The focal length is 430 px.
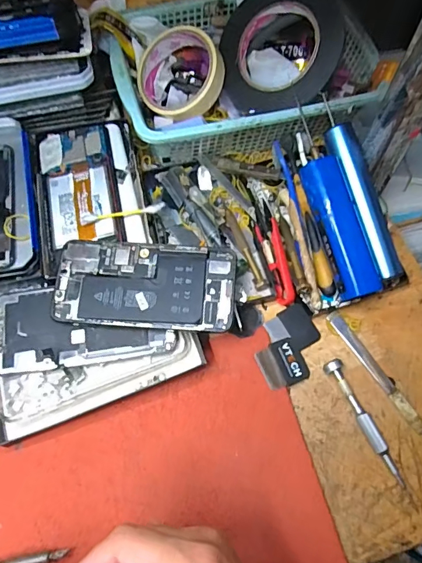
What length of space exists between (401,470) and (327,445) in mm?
60

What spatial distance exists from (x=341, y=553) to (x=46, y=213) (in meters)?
0.382

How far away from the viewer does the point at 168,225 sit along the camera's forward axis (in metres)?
0.440

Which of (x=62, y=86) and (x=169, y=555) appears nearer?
(x=169, y=555)

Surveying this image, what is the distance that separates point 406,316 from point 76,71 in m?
0.401

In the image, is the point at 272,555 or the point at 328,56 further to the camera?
the point at 328,56

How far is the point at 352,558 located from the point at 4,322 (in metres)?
0.340

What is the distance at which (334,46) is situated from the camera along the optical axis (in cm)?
40.0

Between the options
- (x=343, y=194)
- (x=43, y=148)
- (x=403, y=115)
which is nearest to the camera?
(x=403, y=115)

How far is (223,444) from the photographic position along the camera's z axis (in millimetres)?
351

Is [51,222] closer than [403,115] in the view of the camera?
No

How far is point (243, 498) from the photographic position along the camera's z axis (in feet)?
1.095

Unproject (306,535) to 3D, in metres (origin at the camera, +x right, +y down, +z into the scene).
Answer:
(0.071, 0.190, 0.322)

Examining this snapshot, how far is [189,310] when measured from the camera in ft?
1.202

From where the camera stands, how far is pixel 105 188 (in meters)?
0.420

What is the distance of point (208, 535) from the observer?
0.241m

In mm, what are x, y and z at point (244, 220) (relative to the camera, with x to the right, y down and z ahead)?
(34, -62, 440)

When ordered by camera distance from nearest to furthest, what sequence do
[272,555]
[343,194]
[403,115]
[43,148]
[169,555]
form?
1. [169,555]
2. [272,555]
3. [403,115]
4. [343,194]
5. [43,148]

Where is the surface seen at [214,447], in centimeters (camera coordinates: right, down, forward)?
(0.3, 13.5, 35.0)

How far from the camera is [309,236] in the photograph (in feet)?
1.388

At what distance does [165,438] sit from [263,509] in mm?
93

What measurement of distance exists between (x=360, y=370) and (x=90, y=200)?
0.297 meters

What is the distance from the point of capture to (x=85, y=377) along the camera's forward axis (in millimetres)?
364
